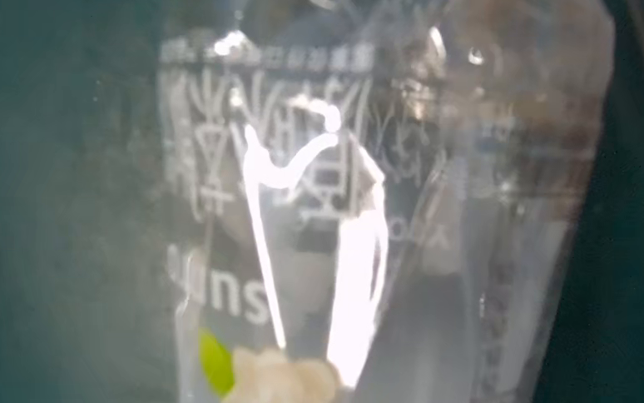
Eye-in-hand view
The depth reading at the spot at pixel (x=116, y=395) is 5.6 inches.
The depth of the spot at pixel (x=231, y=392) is 2.8 inches.
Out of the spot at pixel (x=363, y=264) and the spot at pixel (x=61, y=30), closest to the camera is the spot at pixel (x=363, y=264).
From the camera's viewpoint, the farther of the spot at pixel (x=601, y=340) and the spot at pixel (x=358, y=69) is the spot at pixel (x=601, y=340).
